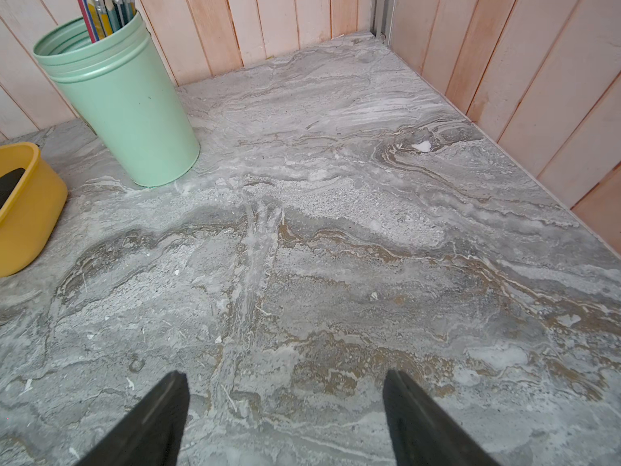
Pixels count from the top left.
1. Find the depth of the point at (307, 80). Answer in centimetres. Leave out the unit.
45.8
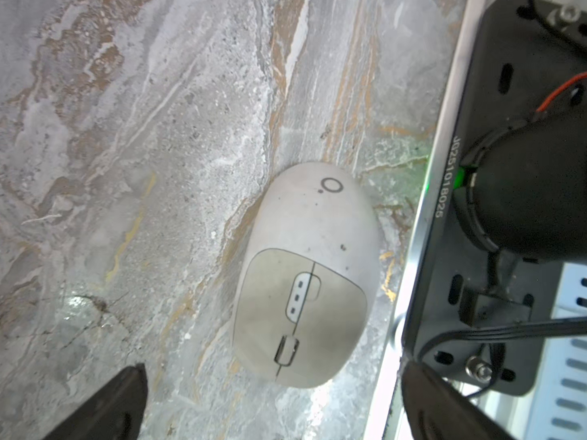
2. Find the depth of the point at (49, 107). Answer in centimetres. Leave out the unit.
13.7
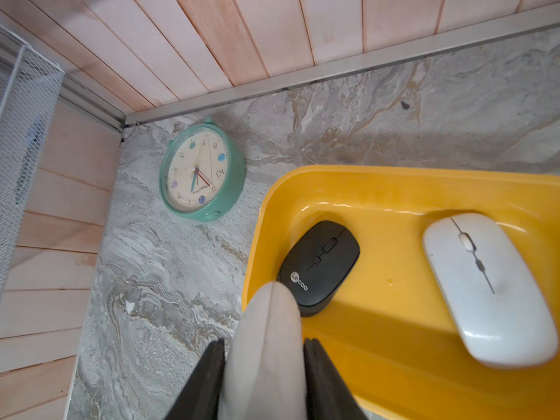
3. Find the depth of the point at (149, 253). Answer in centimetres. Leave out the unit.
34.9
